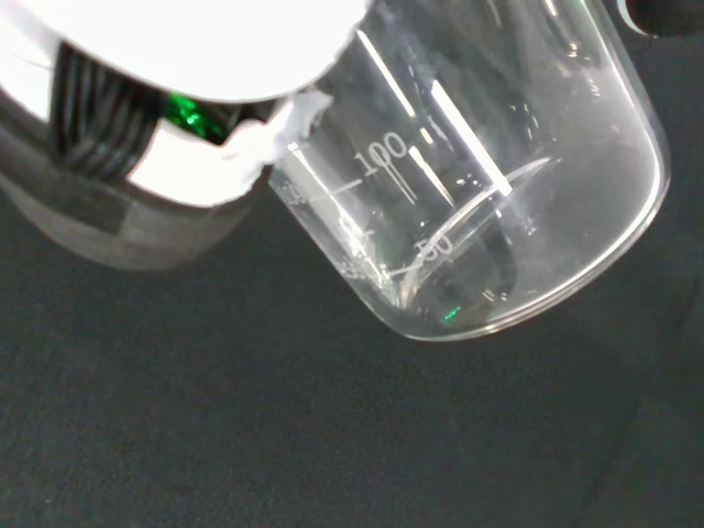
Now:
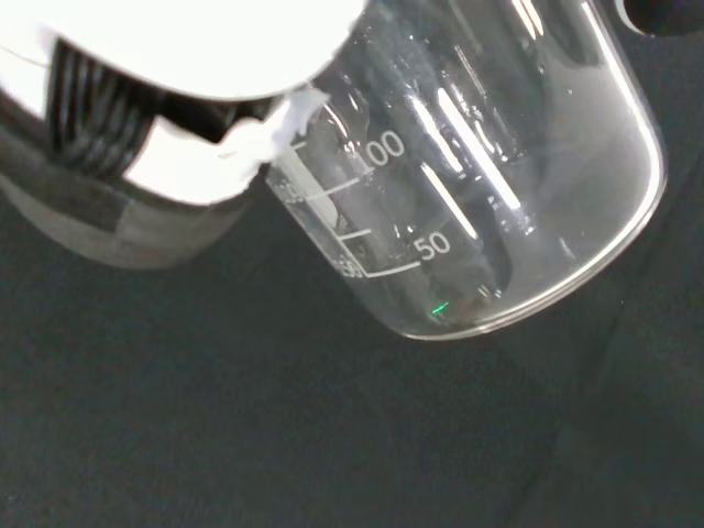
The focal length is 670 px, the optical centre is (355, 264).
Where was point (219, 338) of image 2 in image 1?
[261, 319]
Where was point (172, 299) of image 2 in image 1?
[207, 279]
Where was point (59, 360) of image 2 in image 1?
[91, 350]
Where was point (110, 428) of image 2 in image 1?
[150, 421]
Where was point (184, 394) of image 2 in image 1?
[227, 381]
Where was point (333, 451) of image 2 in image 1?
[392, 437]
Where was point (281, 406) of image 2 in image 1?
[332, 390]
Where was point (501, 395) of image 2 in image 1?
[575, 369]
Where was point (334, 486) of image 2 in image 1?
[396, 475]
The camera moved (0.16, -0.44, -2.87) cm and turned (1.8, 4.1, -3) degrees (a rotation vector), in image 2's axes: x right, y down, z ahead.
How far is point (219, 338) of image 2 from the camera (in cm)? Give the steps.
Same point in image 1: (261, 319)
Lens distortion: small
With the camera's turn undone = (261, 319) rotated by (-1.8, -4.1, 3) degrees = (208, 335)
Parallax in x = 208 − 219 = -11 px
Pixels from centre = 208 − 355 = -147 px
Depth = (focal length × move right − pixels from centre × move ahead) ÷ parallax = (670 × 0.16 − (-147) × (-2.87)) ÷ (-11) = (107.2 − 421.89) ÷ (-11) = -314.69 ÷ (-11) = 28.6 cm
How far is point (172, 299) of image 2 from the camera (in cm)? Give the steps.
Same point in image 1: (207, 279)
Lens distortion: small
With the camera's turn undone = (207, 279) rotated by (-1.8, -4.1, 3) degrees = (155, 291)
Parallax in x = 155 − 172 = -17 px
Pixels from centre = 155 − 355 = -200 px
Depth = (focal length × move right − pixels from centre × move ahead) ÷ parallax = (670 × 0.16 − (-200) × (-2.87)) ÷ (-17) = (107.2 − 574) ÷ (-17) = -466.8 ÷ (-17) = 27.5 cm
